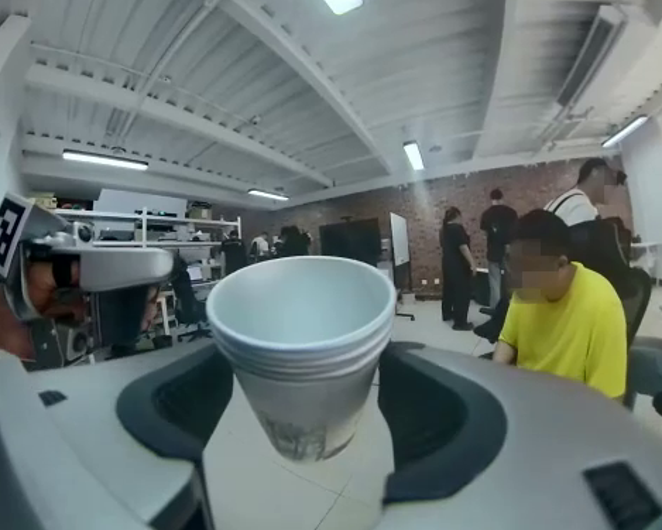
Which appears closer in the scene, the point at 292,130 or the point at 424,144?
the point at 292,130

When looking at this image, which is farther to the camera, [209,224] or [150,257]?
[209,224]

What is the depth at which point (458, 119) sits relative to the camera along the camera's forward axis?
245.2 centimetres

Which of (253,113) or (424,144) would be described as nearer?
(253,113)

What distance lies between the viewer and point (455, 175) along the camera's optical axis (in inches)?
147.09

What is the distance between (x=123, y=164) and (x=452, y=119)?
4.59m

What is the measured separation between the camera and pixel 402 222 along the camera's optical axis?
399.4 cm

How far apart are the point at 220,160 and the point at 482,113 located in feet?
13.70

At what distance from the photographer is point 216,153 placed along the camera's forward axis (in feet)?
9.52

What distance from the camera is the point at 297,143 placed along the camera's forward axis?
2.99 meters

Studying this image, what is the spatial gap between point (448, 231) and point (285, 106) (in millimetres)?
2624

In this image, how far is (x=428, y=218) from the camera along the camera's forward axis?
13.448 ft

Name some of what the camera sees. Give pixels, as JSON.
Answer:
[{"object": "cups", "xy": [304, 339]}]

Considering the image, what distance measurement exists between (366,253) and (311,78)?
308.3cm

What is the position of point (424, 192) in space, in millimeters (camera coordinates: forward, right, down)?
(4071, 1936, -1422)

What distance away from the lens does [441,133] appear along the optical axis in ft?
9.45

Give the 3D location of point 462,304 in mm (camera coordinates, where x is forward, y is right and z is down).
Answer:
(2633, 1721, 547)

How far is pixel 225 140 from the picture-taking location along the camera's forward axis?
7.418 feet
